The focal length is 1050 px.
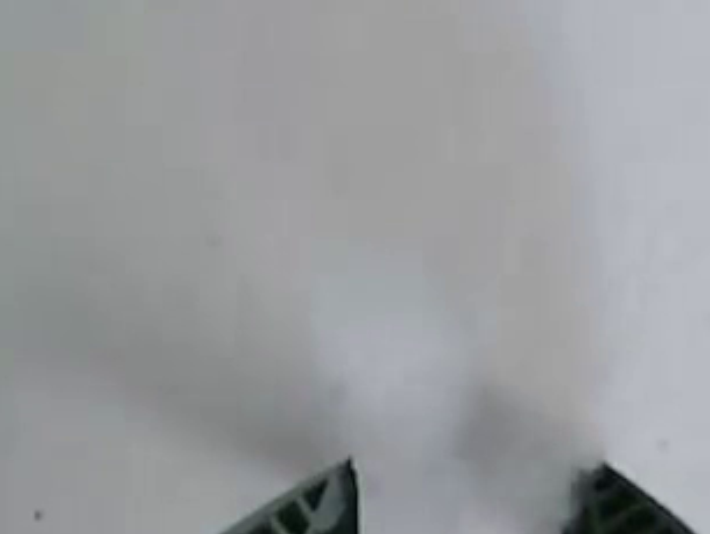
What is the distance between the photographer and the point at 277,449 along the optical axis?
0.439 ft

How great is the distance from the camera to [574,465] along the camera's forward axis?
13.4 cm

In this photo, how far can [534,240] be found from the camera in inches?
4.99

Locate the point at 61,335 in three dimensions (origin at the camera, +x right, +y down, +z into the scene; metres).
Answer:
(-0.036, 0.008, 0.130)

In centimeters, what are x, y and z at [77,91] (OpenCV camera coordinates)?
(-3.1, -2.0, 12.3)

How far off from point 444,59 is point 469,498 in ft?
0.184

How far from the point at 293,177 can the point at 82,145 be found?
24 millimetres

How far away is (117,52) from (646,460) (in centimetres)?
8.2

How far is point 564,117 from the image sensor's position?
123 mm

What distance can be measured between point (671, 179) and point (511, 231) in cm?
2.0

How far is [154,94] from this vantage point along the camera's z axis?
0.123 m

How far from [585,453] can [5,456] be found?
0.242 ft

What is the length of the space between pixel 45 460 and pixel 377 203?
5.3cm

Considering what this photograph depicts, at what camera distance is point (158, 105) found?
12.3cm

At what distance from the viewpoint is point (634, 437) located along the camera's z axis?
133 millimetres

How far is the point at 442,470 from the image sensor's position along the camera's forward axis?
134 mm

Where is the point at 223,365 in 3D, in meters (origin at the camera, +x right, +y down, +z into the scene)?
(-0.016, 0.012, 0.131)

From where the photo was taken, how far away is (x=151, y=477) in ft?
0.442
